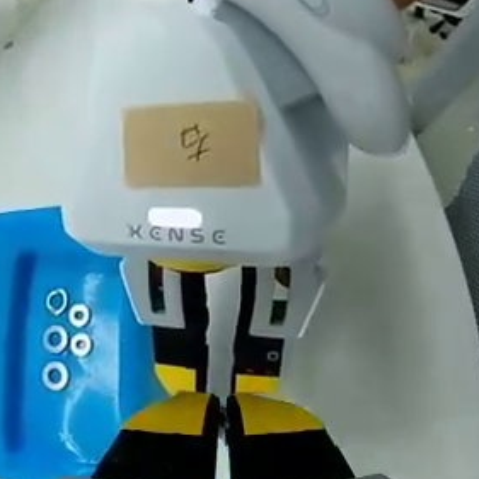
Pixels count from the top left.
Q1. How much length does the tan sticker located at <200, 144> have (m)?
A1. 0.025 m.

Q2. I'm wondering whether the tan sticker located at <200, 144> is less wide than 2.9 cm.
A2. yes

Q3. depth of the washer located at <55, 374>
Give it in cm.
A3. 20.9 cm, roughly.

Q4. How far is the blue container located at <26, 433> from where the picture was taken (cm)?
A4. It's about 18.8 cm away.

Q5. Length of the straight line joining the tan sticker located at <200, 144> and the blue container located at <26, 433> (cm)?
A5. About 23.4 cm, straight-line.

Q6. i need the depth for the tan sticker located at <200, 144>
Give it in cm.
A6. 6.3 cm.

